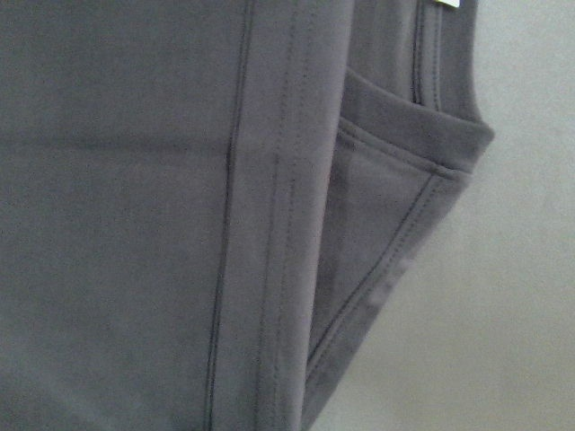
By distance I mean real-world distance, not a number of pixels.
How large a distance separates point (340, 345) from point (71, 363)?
0.09 m

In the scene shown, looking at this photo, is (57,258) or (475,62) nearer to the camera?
(57,258)

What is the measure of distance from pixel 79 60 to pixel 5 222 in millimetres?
59

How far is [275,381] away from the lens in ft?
0.48

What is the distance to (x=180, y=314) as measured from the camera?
0.475 feet

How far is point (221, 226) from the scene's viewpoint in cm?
14.6

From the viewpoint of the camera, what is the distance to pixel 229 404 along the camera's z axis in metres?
0.15

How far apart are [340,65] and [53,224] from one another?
11.2cm

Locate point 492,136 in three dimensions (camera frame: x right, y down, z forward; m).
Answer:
(0.076, -0.029, 0.154)

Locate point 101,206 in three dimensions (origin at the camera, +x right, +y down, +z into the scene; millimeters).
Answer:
(-63, -2, 140)

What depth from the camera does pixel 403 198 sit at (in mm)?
153

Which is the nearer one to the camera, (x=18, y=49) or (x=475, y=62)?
(x=18, y=49)

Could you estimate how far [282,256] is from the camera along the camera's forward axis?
148mm

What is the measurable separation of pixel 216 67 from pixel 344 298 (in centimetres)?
9.4

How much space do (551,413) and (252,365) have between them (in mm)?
126

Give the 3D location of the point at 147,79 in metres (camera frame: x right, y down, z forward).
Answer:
(-0.048, -0.046, 0.141)

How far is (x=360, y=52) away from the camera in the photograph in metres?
0.15

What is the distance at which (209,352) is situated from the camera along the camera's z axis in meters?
0.15

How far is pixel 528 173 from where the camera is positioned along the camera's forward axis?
0.539ft

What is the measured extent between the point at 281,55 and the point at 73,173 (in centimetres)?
8.2
